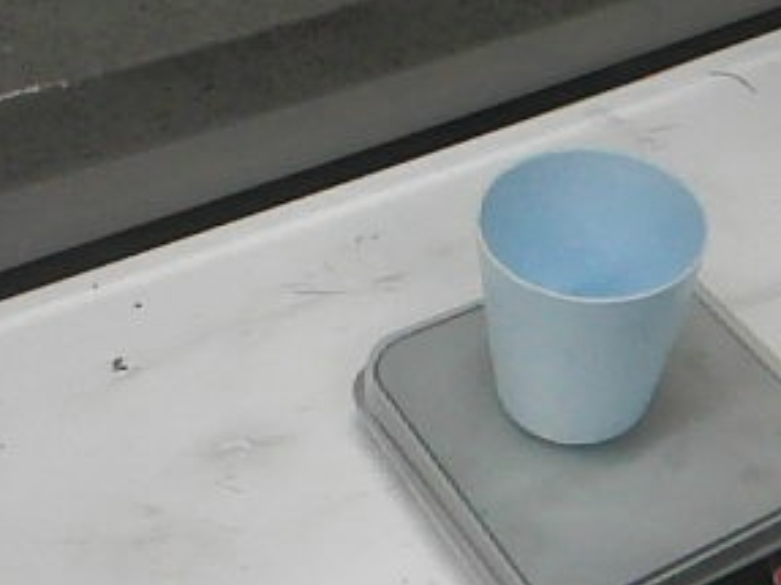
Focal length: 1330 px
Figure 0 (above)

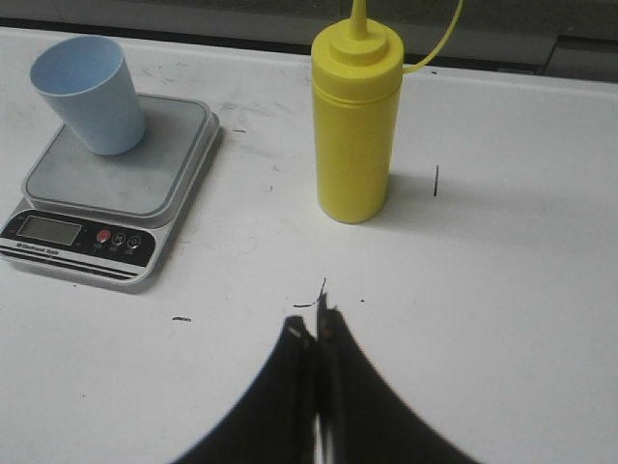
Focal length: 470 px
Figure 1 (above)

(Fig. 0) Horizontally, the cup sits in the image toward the right.
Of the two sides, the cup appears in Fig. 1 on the left.
